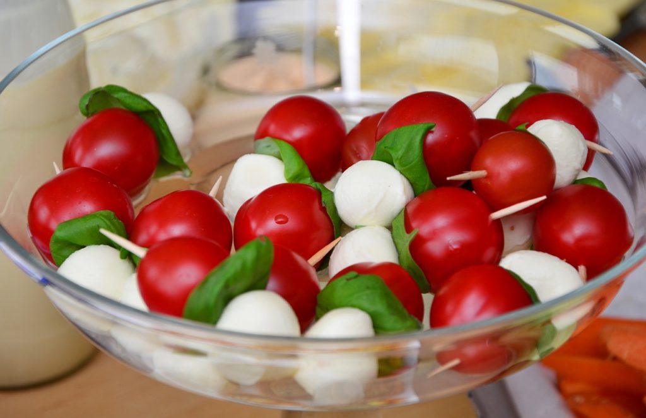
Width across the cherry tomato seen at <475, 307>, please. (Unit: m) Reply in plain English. Best guess: 0.03 metres.
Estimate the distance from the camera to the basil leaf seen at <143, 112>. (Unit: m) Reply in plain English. Roughly 0.40 metres.
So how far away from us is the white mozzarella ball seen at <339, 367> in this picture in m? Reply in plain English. 0.29 metres or so.
